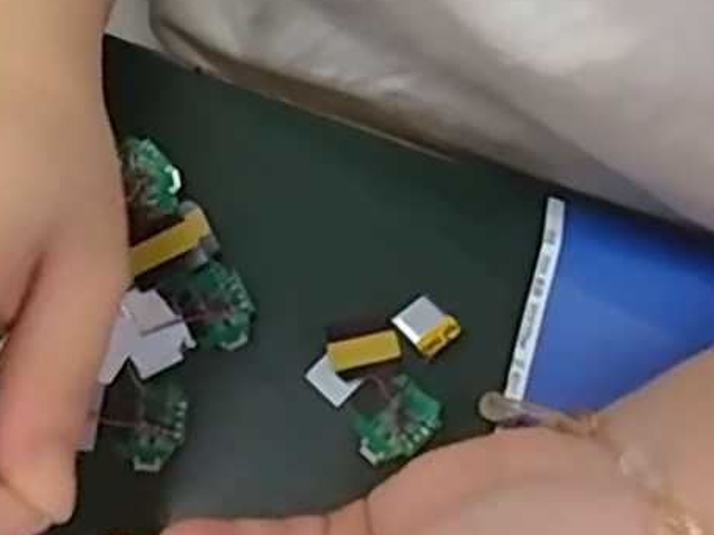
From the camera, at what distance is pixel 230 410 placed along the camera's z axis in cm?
32.2

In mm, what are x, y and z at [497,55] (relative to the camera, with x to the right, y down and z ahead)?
(33, -50, 251)

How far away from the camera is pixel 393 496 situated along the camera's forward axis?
10.97 inches

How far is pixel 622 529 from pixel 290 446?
0.111 metres

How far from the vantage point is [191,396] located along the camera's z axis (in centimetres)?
32.0

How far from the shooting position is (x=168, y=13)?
0.375 m

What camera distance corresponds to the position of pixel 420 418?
1.046 ft

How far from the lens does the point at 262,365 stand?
327mm

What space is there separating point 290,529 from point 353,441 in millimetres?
53

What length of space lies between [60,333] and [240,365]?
0.339ft

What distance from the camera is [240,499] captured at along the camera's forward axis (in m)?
0.312

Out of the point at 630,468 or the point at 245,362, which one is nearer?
the point at 630,468

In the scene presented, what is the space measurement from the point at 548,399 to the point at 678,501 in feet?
0.247

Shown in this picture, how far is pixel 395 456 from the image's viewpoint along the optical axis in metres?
0.316

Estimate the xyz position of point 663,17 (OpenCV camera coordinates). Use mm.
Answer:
(65, -53, 226)

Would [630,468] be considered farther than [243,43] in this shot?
No

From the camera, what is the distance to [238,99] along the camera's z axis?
36.3 centimetres

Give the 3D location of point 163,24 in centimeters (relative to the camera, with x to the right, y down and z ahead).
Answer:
(-7.0, -8.8, 38.0)

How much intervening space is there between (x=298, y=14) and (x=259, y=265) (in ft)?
0.262

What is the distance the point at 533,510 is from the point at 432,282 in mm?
110
